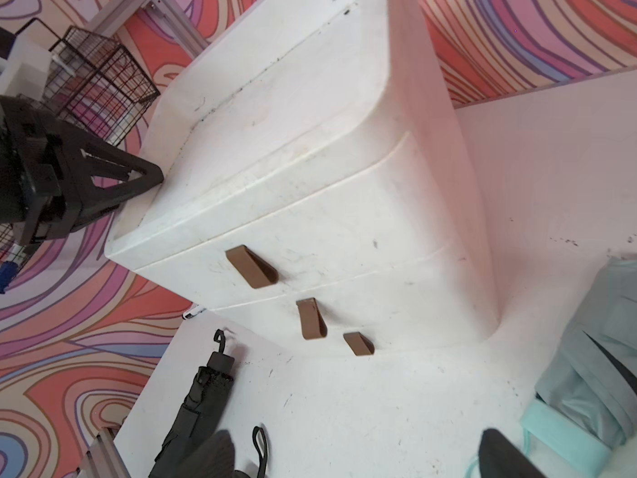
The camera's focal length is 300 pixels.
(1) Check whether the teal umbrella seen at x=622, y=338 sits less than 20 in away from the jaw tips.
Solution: Yes
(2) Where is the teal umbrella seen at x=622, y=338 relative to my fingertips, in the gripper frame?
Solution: Right by 7.5 in, down by 2.1 in, forward by 4.6 in
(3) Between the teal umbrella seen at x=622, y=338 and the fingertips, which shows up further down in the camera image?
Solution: The fingertips
